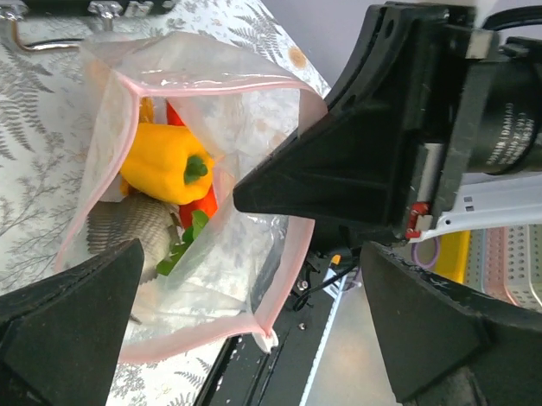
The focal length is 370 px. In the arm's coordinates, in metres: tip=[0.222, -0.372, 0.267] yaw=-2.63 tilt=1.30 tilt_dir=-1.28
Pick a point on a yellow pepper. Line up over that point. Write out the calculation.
Yellow pepper: at (168, 164)
Going straight down, the gripper lands at: (79, 297)
Offset right in the image ≈ 0.027 m
Offset up in the image ≈ 0.102 m
Image right, in the arm's axes = (cos(yaw), sin(yaw)) = (cos(-2.63), sin(-2.63)) = (-0.872, -0.490)
Image up, in the arm's axes = (-sin(yaw), cos(yaw)) = (0.490, -0.872)
Move = offset right · image right + offset up · image up = 0.027 · (-0.872, -0.490) + 0.102 · (0.490, -0.872) = (0.026, -0.102) m
New position = tip + move = (0.222, -0.372) + (0.026, -0.102) = (0.248, -0.474) m
Length of the move = √(0.026² + (-0.102)²) = 0.105 m
Lined up before the move (within 0.02 m)? 0.105 ≥ 0.02, so no
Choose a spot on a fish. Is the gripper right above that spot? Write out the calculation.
Fish: at (137, 218)
Going straight down, the gripper lands at: (79, 297)
Offset right in the image ≈ 0.015 m
Offset up in the image ≈ 0.058 m
Image right, in the arm's axes = (cos(yaw), sin(yaw)) = (cos(-2.63), sin(-2.63)) = (-0.872, -0.490)
Image up, in the arm's axes = (-sin(yaw), cos(yaw)) = (0.490, -0.872)
Move = offset right · image right + offset up · image up = 0.015 · (-0.872, -0.490) + 0.058 · (0.490, -0.872) = (0.015, -0.058) m
New position = tip + move = (0.222, -0.372) + (0.015, -0.058) = (0.237, -0.430) m
Length of the move = √(0.015² + (-0.058)²) = 0.060 m
Lined up (within 0.02 m)? 0.060 ≥ 0.02, so no
